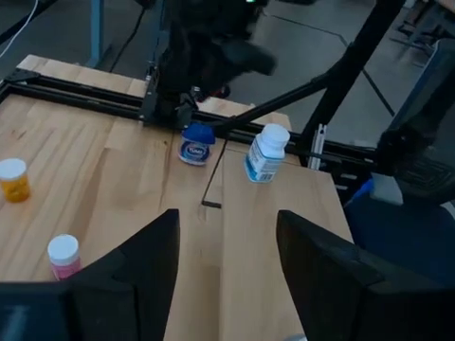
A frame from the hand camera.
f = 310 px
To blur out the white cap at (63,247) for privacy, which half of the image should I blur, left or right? Left
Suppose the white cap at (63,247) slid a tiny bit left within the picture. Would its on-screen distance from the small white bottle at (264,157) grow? Yes
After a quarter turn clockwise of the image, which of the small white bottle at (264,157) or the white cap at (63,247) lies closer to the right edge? The small white bottle
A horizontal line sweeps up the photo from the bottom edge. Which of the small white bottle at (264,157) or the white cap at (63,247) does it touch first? The white cap
